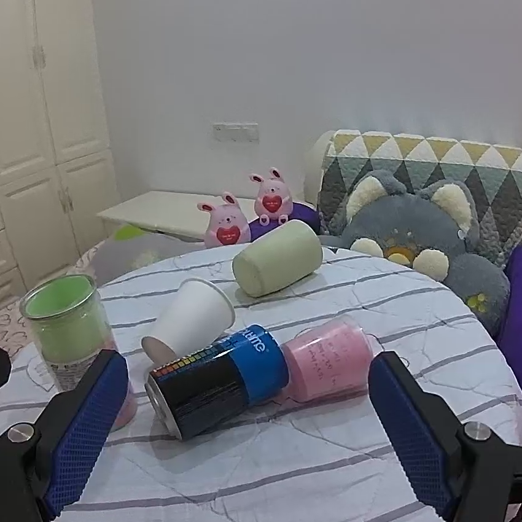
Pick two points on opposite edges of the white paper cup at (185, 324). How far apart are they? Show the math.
Physical size ~ 10.1 cm
Edges: (151, 359), (220, 290)
Size in the image = sqrt((220 - 151)**2 + (359 - 290)**2) = 98 px
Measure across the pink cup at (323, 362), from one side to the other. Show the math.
Physical size ~ 5.9 cm
Edges: (316, 327), (331, 394)
Size in the image = sqrt((331 - 316)**2 + (394 - 327)**2) = 69 px
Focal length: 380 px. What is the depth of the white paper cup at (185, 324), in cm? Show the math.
Distance = focal length * physical size / size in the image = 380 * 10.1 / 98 = 39.2 cm
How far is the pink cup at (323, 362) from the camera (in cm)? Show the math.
Distance = focal length * physical size / size in the image = 380 * 5.9 / 69 = 32.5 cm
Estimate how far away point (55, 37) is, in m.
1.633
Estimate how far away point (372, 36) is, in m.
1.066
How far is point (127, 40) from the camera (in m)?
1.708
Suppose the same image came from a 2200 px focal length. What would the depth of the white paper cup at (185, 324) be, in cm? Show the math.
Distance = focal length * physical size / size in the image = 2200 * 10.1 / 98 = 226.7 cm
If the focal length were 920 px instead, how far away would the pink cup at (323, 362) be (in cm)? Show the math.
Distance = focal length * physical size / size in the image = 920 * 5.9 / 69 = 78.7 cm
